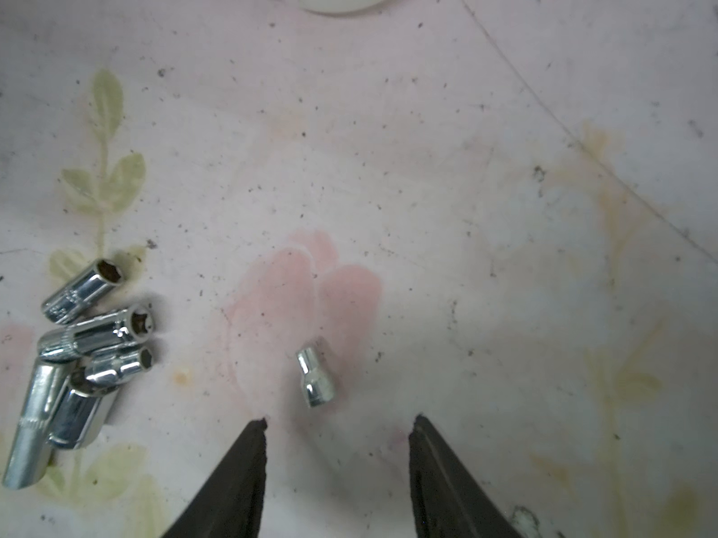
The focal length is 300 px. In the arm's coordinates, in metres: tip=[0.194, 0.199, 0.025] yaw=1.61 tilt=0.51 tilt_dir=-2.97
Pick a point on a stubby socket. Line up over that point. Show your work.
Stubby socket: pixel (89, 286)
Spot straight below the gripper: (339, 414)
Offset right in the picture ≈ -0.090 m
Offset up in the picture ≈ 0.044 m
Picture right, in the arm's axes = (cos(yaw), sin(yaw)) = (cos(1.61), sin(1.61)) = (-0.039, 0.999)
Picture up, in the arm's axes = (-sin(yaw), cos(yaw)) = (-0.999, -0.039)
Move = offset right * picture right + offset up * picture up = -0.090 * (-0.039, 0.999) + 0.044 * (-0.999, -0.039) = (-0.040, -0.092) m
New position = tip + move = (0.194, 0.199) + (-0.040, -0.092) = (0.154, 0.107) m
Distance to move = sqrt((-0.040)^2 + (-0.092)^2) = 0.100 m
Lined up before moving (within 0.02 m)? 0.100 >= 0.02, so no
